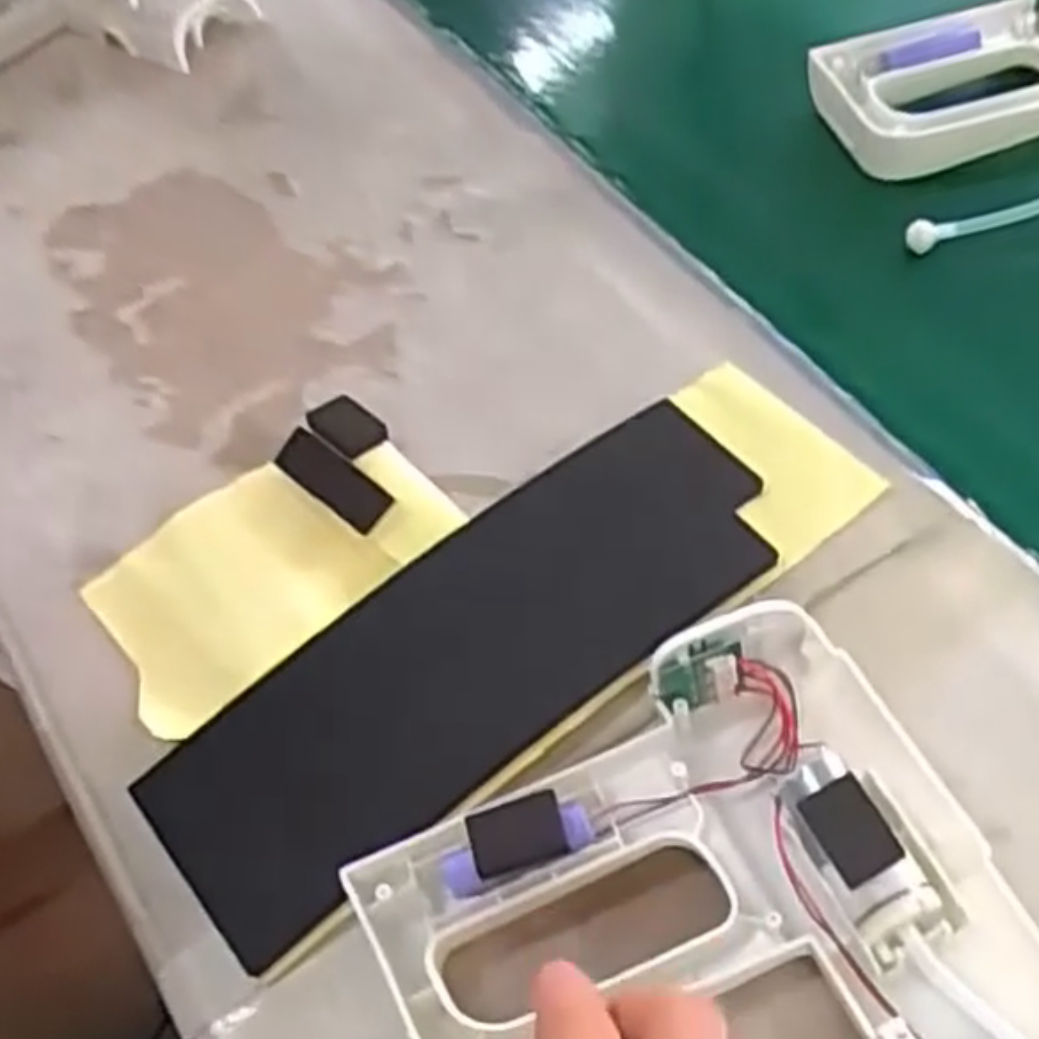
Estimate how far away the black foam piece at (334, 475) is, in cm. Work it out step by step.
Edge pixels: (285, 442), (382, 518)
True size ~ 5.2 cm
Size in the image = sqrt((382 - 285)**2 + (518 - 442)**2) = 123 px
Focal length ~ 1150 px
Distance from the camera = focal length * true size / size in the image = 1150 * 5.2 / 123 = 48.6 cm
